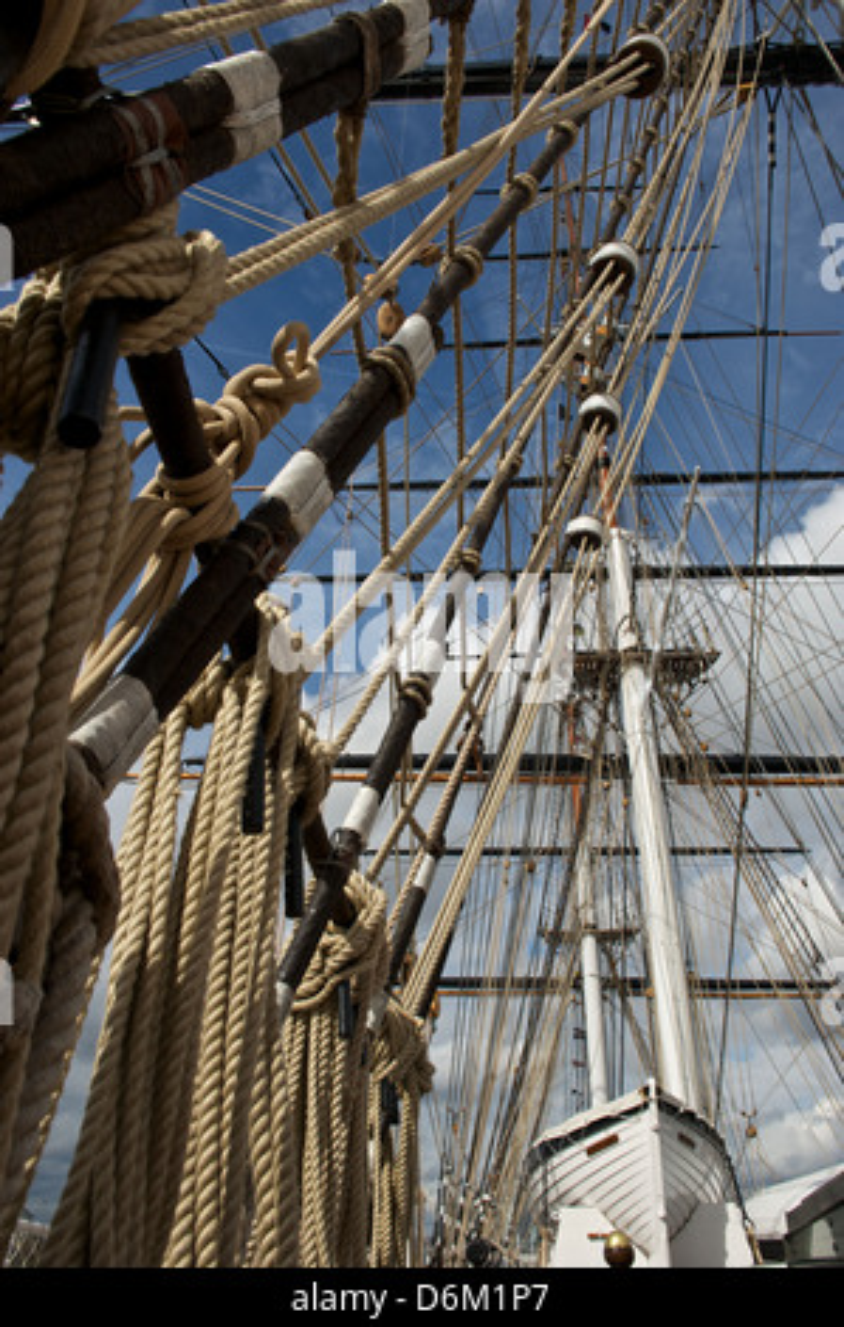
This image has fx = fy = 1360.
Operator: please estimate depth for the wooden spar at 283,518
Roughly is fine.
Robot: 3.41 metres
